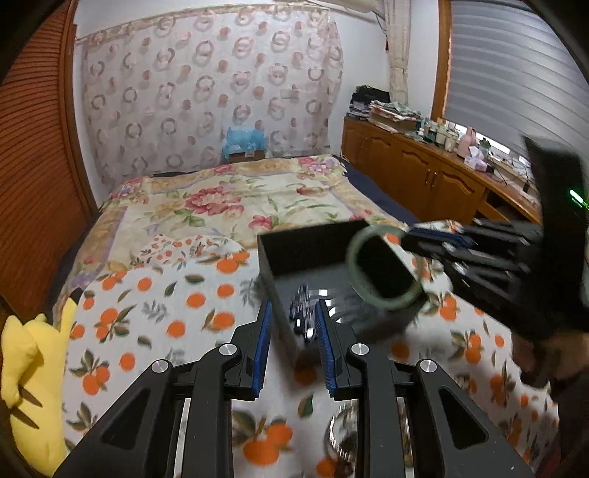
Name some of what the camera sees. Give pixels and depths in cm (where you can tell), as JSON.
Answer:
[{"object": "black box", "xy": [312, 244], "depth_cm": 25.1}, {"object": "orange-print blanket", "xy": [155, 309], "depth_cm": 21.1}, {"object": "pale green bangle", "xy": [383, 302]}, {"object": "blurred jewelled hairpin", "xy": [302, 316], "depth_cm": 20.7}]

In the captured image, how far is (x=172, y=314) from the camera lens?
21.0 cm

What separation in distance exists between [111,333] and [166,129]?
1.894m

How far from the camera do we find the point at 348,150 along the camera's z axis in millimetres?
2065

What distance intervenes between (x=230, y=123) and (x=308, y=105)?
2.298 ft

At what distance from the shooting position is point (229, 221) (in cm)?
83.4

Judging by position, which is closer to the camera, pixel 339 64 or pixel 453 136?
pixel 453 136

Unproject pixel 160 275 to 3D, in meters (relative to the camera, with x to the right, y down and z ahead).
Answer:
(-0.165, 0.031, 0.243)

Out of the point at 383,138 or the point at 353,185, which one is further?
the point at 383,138

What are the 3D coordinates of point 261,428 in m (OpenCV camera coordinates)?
(-0.026, 0.141, 0.138)

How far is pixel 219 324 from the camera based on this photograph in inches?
8.20

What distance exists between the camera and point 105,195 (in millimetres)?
1535

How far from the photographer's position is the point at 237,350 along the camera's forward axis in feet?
0.259

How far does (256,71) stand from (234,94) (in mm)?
271

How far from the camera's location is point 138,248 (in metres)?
0.664

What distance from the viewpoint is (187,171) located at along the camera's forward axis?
1772 millimetres

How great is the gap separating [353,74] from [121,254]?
2.294m

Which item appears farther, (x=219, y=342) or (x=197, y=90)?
(x=197, y=90)
